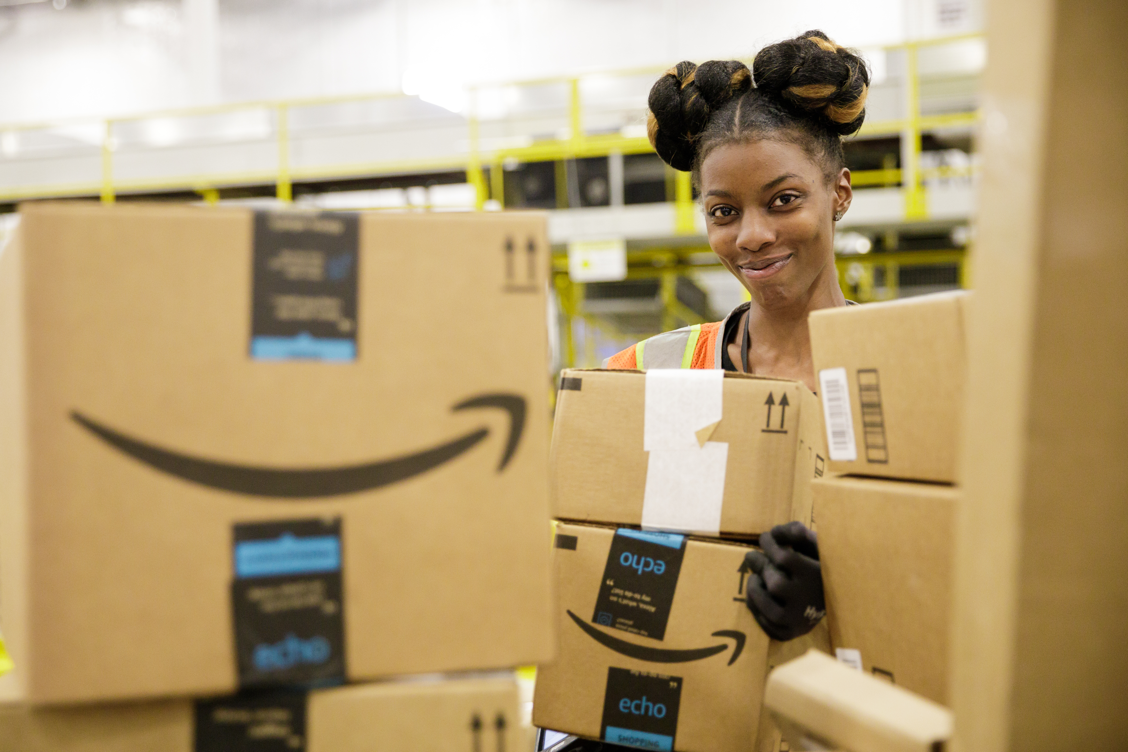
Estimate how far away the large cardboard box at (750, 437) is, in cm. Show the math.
Edges: (551, 439), (827, 463)
Actual size: about 38.8 cm
Size in pixels = sqrt((827 - 551)^2 + (463 - 439)^2) = 277 px
Focal length: about 790 px
Depth = focal length * actual size / size in pixels = 790 * 38.8 / 277 = 110.7 cm
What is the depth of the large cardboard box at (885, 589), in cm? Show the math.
Edges: (890, 479), (882, 678)
Actual size: about 22.6 cm
Size in pixels = sqrt((890 - 882)^2 + (678 - 479)^2) = 199 px
Depth = focal length * actual size / size in pixels = 790 * 22.6 / 199 = 89.7 cm
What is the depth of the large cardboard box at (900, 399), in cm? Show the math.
Edges: (892, 300), (892, 478)
Actual size: about 20.4 cm
Size in pixels = 478 - 300 = 178 px
Depth = focal length * actual size / size in pixels = 790 * 20.4 / 178 = 90.5 cm
